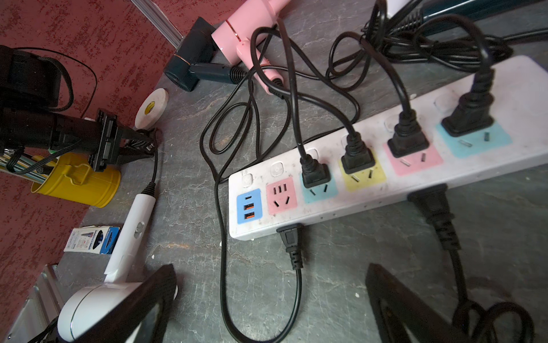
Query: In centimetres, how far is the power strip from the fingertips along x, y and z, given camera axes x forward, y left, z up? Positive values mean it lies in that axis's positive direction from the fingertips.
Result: (4.9, -15.6, 5.9)
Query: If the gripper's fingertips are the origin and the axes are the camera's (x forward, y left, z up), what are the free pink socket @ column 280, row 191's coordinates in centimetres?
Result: (11.9, -1.1, 2.7)
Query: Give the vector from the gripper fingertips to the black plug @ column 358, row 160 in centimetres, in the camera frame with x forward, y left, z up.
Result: (7.4, -7.7, 5.7)
